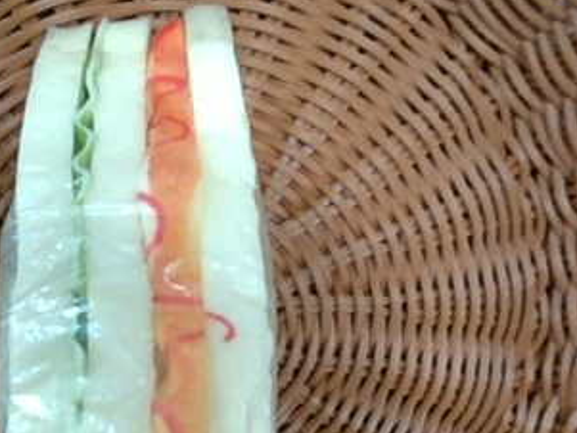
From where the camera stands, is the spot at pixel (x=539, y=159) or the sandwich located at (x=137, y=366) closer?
the sandwich located at (x=137, y=366)
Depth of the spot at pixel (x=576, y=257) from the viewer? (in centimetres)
about 22.5 centimetres
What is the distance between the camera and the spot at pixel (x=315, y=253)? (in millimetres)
about 219 millimetres
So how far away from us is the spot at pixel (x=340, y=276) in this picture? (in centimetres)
about 22.1 centimetres
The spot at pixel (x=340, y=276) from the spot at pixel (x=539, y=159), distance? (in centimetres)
about 6.7 centimetres
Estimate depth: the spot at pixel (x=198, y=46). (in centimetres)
about 16.8 centimetres
